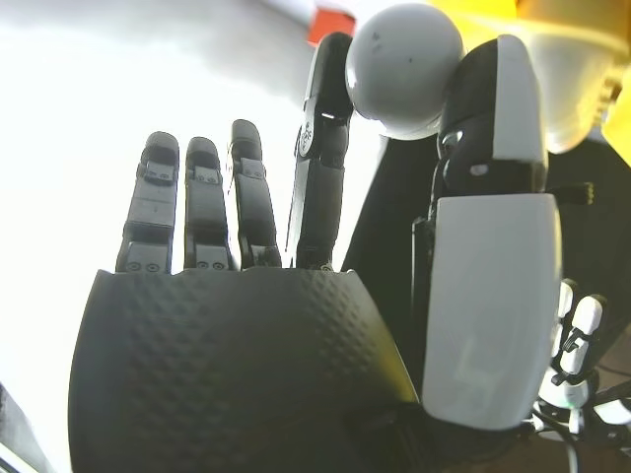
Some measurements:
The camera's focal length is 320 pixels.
**Question:** Need depth of the spot at (152, 114) from the camera. [inches]
**Answer:** Seen from the camera, the spot at (152, 114) lies at a depth of 12.6 in.

**Question:** Tell me the distance from the viewpoint to the spot at (134, 134). [inches]
**Answer:** From where the picture was taken, the spot at (134, 134) is about 12.5 in away.

**Question:** What is the true 3D distance from the spot at (152, 114) to the spot at (134, 134) in inches?
**Answer:** A straight line from the spot at (152, 114) to the spot at (134, 134) would be 1.1 in long.

